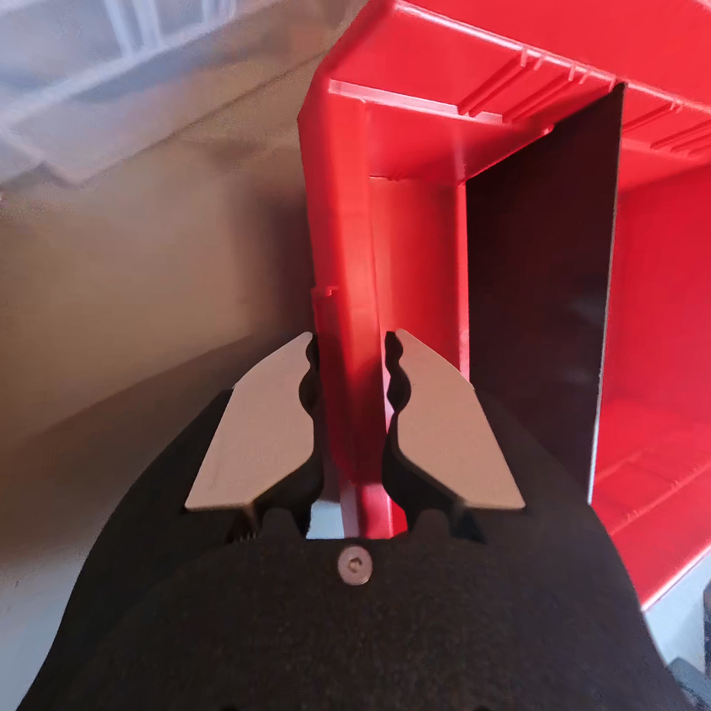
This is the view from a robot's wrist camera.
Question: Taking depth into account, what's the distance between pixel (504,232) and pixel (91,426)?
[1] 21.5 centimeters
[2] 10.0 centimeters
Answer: 1

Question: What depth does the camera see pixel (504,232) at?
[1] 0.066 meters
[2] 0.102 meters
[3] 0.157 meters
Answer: 3

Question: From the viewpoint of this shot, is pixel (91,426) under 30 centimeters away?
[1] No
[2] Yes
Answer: 2

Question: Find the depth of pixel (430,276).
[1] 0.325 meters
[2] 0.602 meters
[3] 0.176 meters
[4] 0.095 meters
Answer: 3

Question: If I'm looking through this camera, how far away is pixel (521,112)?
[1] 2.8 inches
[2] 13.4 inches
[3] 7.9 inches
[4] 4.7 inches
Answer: 4

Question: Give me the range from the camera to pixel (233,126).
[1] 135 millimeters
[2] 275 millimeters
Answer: 1

